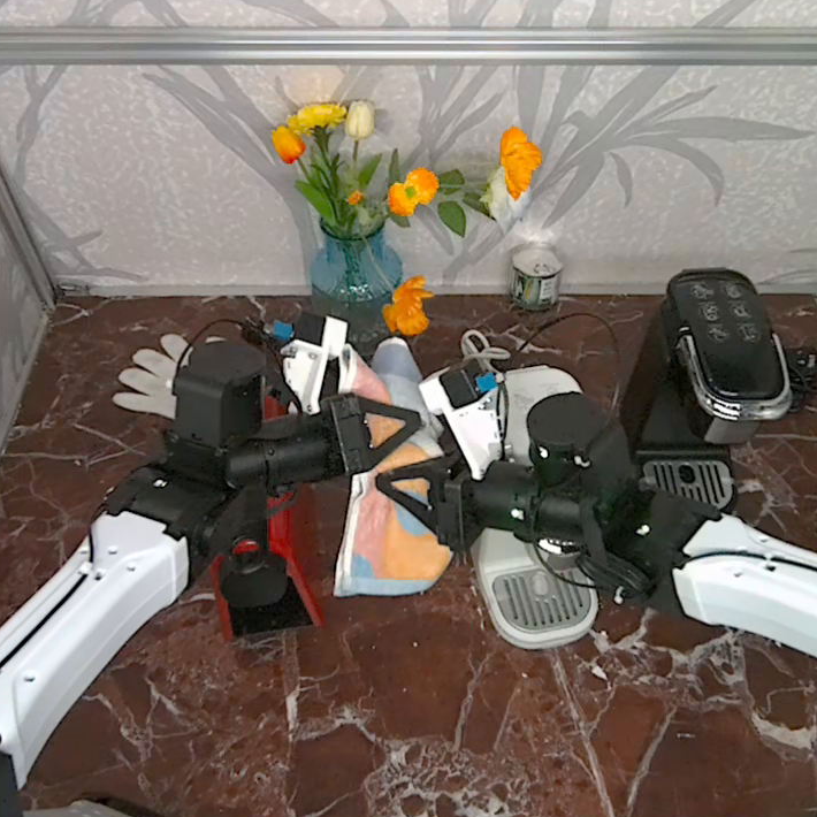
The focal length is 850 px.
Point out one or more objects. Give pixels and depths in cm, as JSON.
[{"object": "blue glass vase with flowers", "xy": [354, 267], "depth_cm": 106.8}, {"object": "small green can", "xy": [536, 275], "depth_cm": 118.0}]
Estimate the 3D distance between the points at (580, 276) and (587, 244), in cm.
6.0
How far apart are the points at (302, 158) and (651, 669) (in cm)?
69.5
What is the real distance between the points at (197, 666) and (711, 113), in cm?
88.6
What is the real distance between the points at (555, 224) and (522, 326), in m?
0.150
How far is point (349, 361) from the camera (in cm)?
73.9
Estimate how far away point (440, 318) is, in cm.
121.5
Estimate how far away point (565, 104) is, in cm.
105.1
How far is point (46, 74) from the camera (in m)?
1.007
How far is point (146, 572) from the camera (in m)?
0.544
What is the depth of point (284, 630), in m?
0.911
